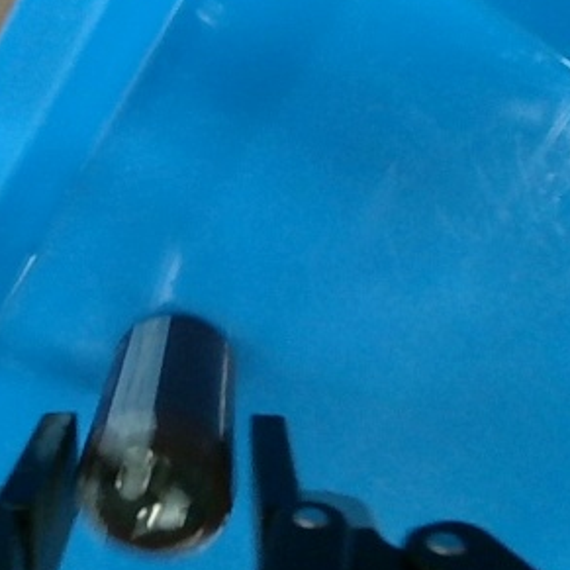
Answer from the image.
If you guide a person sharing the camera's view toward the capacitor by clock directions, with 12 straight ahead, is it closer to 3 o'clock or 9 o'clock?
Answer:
9 o'clock
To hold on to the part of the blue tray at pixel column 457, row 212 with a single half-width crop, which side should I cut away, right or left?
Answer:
Left
